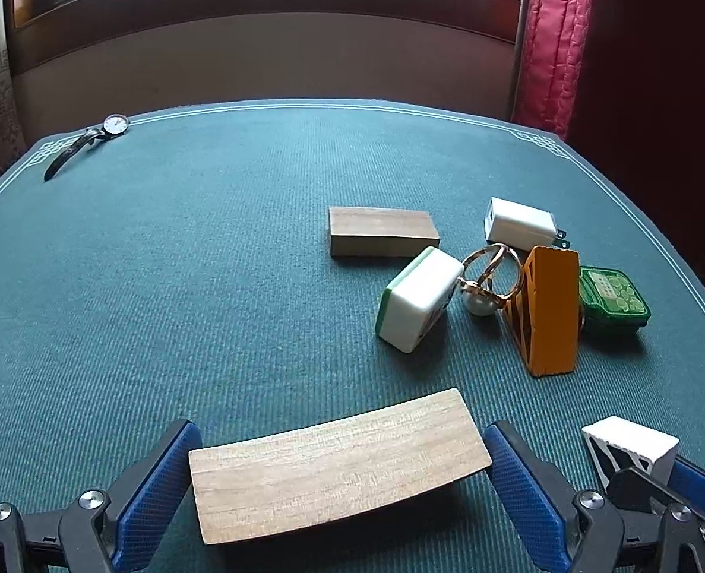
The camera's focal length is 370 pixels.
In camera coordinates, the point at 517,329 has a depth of 16 cm.
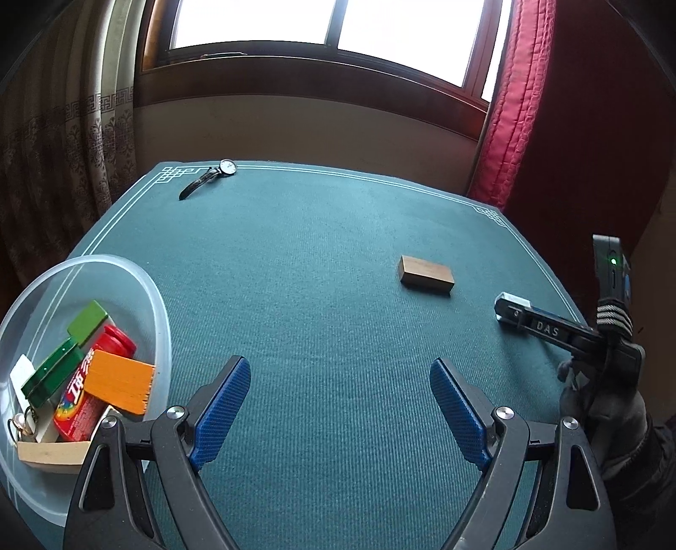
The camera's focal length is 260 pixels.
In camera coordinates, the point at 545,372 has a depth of 20 cm.
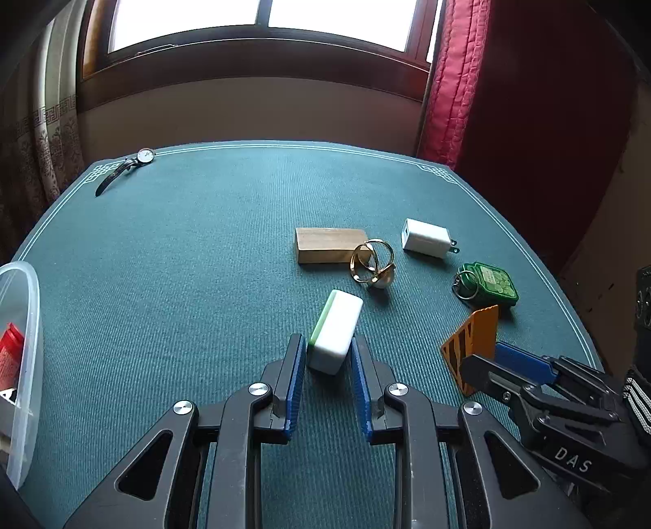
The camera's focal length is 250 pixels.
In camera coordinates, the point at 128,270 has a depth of 15 cm.
